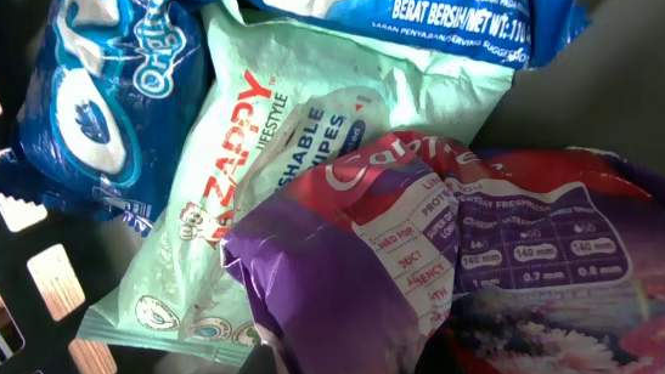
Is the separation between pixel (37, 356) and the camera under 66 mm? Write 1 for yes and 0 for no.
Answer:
0
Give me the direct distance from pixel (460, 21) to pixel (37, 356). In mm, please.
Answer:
158 mm or so.
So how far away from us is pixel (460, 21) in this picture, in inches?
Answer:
That's 2.7 in.
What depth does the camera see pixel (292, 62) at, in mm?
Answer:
87 mm, roughly.
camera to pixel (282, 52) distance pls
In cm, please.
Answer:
The camera is 8.6 cm from pixel (282, 52).
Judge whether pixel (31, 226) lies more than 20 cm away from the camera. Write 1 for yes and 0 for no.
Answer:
0
